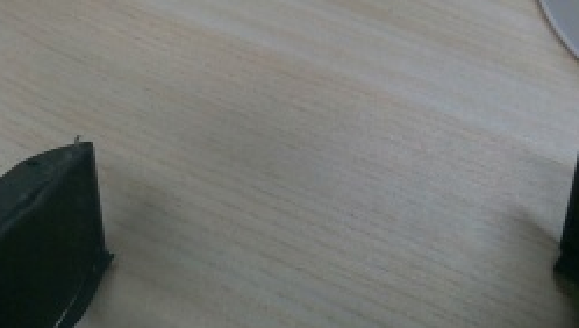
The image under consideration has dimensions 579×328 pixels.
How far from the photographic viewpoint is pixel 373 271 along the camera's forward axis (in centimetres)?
9.7

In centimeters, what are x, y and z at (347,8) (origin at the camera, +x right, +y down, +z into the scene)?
(1.4, -3.9, 12.3)

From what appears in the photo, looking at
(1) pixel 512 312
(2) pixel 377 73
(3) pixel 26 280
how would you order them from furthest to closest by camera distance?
(2) pixel 377 73, (1) pixel 512 312, (3) pixel 26 280

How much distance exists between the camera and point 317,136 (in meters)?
0.109

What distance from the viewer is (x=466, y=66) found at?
0.116m

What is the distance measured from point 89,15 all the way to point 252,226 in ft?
0.224

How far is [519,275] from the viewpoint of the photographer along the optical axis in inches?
3.82

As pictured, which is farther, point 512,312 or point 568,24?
point 568,24

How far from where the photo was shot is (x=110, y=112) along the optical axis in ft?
0.365

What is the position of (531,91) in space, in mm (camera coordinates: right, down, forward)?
(55, -16, 113)

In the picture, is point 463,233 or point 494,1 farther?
point 494,1

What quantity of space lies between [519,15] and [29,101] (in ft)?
0.388

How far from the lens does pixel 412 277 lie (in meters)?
0.097

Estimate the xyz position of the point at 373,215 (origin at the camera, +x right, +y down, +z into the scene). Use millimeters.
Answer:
(17, 10, 102)

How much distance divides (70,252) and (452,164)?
74 millimetres

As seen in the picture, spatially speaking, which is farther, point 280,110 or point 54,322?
point 280,110

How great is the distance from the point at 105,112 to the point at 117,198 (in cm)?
2.1

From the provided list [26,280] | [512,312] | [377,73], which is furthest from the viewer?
[377,73]

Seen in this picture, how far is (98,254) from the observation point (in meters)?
0.089

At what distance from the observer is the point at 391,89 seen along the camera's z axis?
11.4 centimetres

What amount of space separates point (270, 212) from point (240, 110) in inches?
0.97

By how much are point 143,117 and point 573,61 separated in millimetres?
100

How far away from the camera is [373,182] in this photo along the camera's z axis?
10.5 cm
